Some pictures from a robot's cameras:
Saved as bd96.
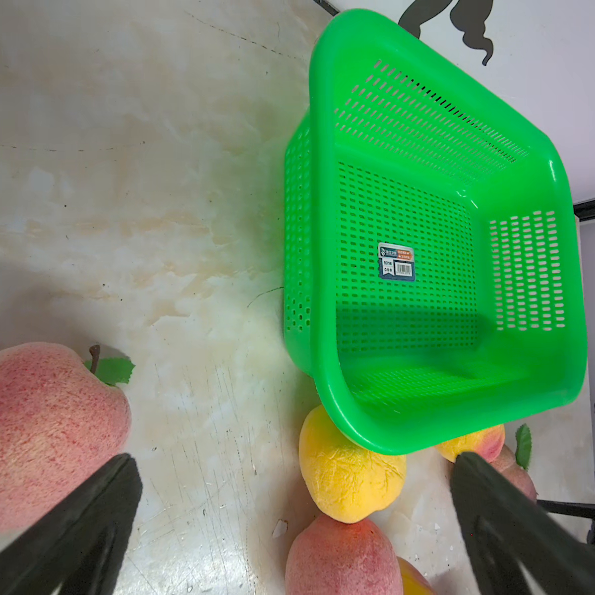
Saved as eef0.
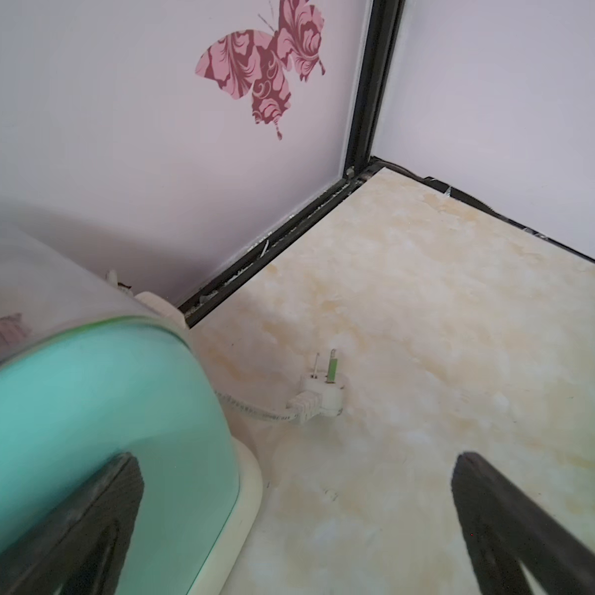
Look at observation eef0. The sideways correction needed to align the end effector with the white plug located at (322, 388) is 0.9 inches right.
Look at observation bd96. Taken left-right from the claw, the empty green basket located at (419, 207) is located 5.7 inches right.
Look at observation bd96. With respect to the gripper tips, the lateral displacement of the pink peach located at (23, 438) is 4.0 inches left.
